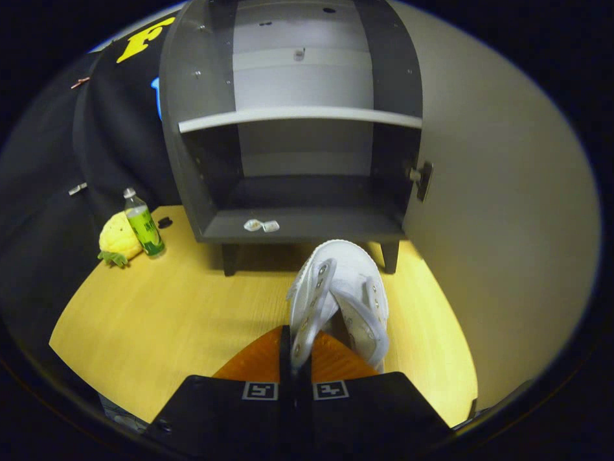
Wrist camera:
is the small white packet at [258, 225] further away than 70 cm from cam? nope
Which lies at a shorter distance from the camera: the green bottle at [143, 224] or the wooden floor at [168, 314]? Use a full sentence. The nearer to the camera, of the green bottle at [143, 224] and the wooden floor at [168, 314], is the wooden floor.
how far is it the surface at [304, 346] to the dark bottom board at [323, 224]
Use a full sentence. The straight-line distance between the surface at [304, 346] and the dark bottom board at [323, 224] is 25.3 cm.
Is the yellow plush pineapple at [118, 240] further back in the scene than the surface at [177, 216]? nope
